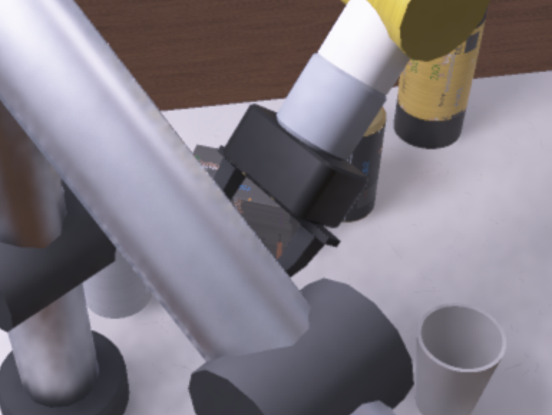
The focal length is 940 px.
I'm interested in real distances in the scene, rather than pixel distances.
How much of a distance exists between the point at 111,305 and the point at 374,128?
298 mm

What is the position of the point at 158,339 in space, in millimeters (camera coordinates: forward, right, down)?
(861, -109, 122)

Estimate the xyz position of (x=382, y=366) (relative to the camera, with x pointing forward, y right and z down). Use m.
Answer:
(0.508, 0.057, 0.086)

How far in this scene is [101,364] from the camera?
0.796 meters

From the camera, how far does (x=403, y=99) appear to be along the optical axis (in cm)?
104.1

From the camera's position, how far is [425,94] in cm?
101.4

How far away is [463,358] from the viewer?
811mm

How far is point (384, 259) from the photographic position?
0.941 meters

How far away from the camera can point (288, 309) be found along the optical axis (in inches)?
19.80

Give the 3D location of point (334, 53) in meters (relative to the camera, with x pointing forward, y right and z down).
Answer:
(0.647, 0.039, -0.104)

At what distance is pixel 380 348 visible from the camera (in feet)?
1.669

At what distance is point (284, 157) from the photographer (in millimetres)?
655

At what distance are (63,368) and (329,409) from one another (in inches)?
12.34

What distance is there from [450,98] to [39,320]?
0.527 metres

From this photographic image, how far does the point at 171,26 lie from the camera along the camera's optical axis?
2.771 metres
